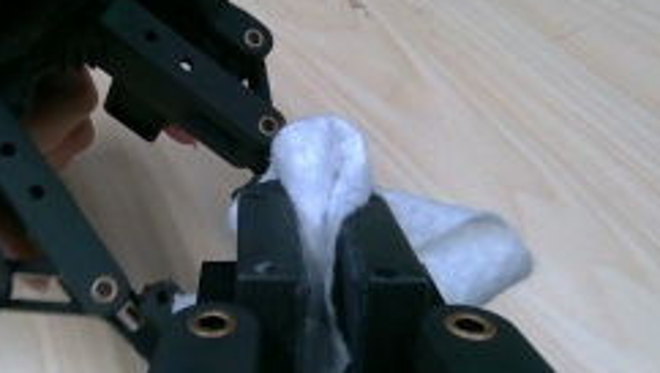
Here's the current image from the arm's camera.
Find the depth of the white wipe at pixel 325,167.
(A) 0.256 meters (B) 0.153 meters (C) 0.091 meters
(C)
Which object lies further away from the lens, the spot at 39,156 or the spot at 53,338?
(A) the spot at 53,338 (B) the spot at 39,156
(A)
Tell me the depth offset from the spot at 260,268 to the spot at 222,31.
(A) 0.128 meters (B) 0.067 meters
(B)
Now find how far the spot at 222,31 is from the white wipe at pixel 325,167.
(A) 0.109 meters (B) 0.065 meters
(B)
